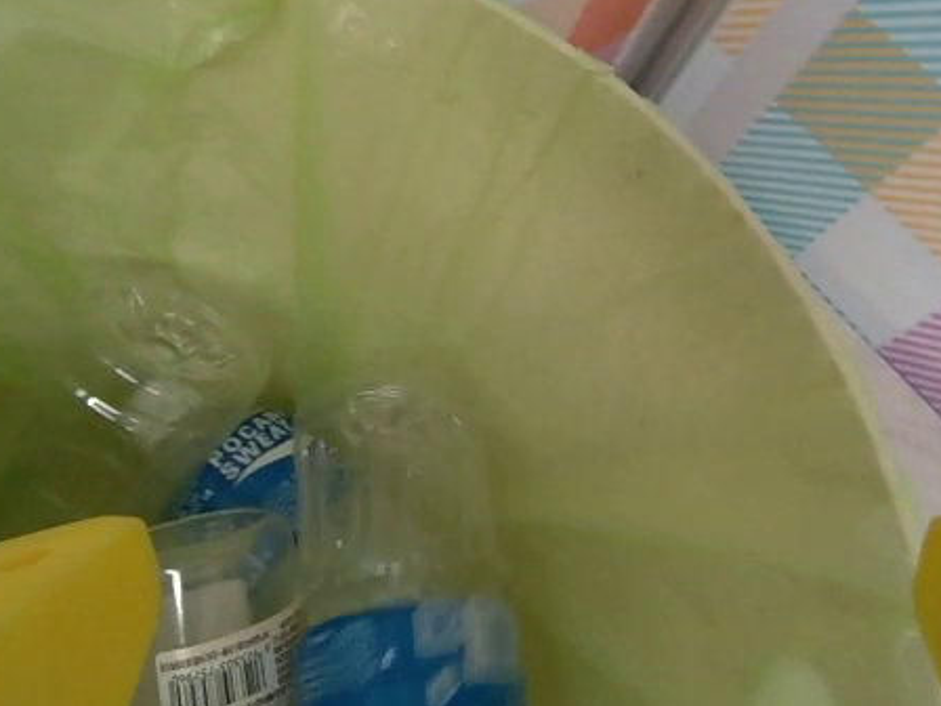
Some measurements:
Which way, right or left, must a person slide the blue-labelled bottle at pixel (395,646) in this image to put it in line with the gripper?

Right

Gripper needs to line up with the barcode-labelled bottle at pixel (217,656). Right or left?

Left

